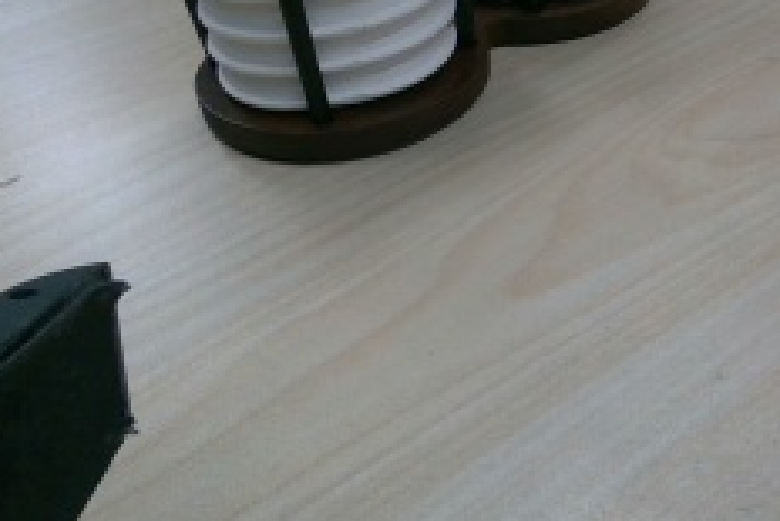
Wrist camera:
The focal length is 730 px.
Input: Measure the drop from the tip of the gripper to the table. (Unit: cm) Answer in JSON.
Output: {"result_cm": 4.8}
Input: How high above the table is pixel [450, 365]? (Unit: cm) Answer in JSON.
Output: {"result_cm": 0.0}
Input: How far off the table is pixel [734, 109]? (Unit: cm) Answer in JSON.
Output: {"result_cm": 0.0}
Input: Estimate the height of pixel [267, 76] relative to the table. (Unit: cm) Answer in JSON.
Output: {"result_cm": 2.6}
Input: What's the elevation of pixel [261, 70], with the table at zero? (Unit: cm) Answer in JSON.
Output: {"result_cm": 2.7}
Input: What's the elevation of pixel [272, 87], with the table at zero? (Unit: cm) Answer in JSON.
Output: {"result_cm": 2.1}
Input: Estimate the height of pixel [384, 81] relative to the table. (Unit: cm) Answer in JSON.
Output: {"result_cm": 1.9}
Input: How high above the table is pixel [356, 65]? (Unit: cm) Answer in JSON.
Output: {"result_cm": 2.8}
